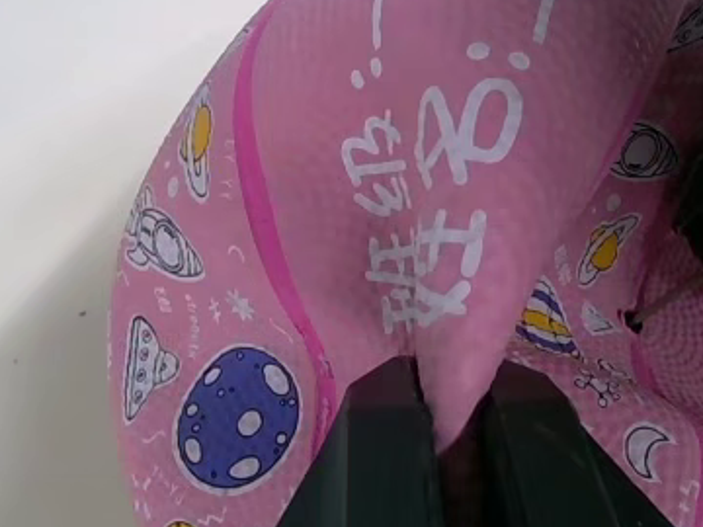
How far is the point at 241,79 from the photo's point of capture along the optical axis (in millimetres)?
125

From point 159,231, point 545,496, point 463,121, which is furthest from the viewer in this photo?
point 159,231

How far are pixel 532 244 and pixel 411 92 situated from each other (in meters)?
0.026

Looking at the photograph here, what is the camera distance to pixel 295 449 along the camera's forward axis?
4.52 inches

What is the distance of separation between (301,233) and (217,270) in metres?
0.022

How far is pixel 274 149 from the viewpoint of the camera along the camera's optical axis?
0.118 metres

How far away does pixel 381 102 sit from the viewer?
0.331 ft

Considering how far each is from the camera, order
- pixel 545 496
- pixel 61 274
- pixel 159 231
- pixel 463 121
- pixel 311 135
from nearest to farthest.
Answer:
pixel 545 496 < pixel 463 121 < pixel 311 135 < pixel 159 231 < pixel 61 274

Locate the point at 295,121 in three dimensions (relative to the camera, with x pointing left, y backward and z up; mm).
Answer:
(8, -115, 21)

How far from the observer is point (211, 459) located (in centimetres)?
12.3

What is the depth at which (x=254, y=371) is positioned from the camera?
0.403 feet

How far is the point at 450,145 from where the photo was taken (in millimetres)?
91

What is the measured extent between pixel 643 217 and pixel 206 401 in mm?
85

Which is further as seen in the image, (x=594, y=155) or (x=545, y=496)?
(x=594, y=155)

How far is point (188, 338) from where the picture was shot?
0.132 meters

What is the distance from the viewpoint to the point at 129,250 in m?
0.148

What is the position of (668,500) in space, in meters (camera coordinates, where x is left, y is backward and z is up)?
(-0.040, -0.096, -0.030)

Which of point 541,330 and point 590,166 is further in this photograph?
point 541,330

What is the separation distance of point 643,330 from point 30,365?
0.199 metres

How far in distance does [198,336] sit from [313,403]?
0.027 m

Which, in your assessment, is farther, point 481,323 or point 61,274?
point 61,274

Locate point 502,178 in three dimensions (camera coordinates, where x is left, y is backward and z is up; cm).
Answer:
(-1.7, -8.6, 0.9)
